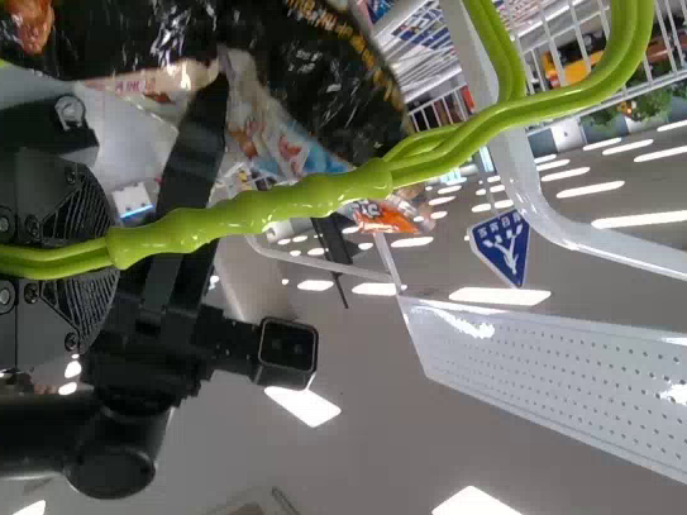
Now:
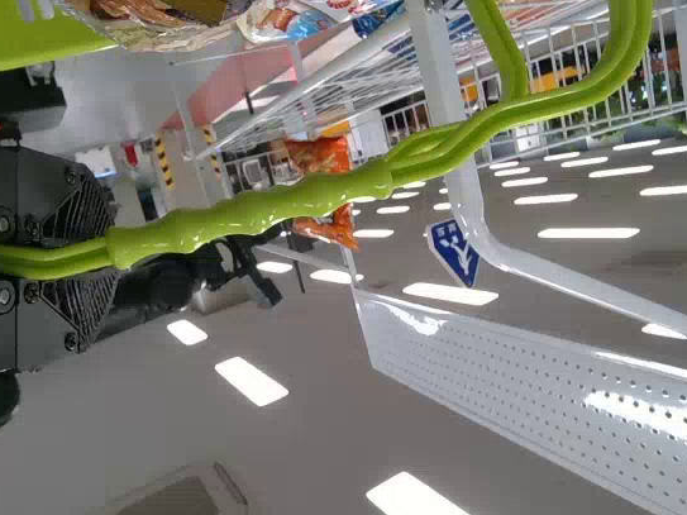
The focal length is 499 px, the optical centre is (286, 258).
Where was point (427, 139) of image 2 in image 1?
moved
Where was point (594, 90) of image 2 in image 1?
moved
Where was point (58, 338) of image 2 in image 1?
on the gripper
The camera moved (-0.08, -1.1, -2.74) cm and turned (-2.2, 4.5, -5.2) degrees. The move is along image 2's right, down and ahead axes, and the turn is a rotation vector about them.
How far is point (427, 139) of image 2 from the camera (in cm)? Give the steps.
Match in image 1: it moved, so can't triangulate
Depth by eye ≈ 16.8 cm
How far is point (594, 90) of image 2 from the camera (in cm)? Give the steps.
Match in image 1: it moved, so can't triangulate
Depth by eye ≈ 15.2 cm
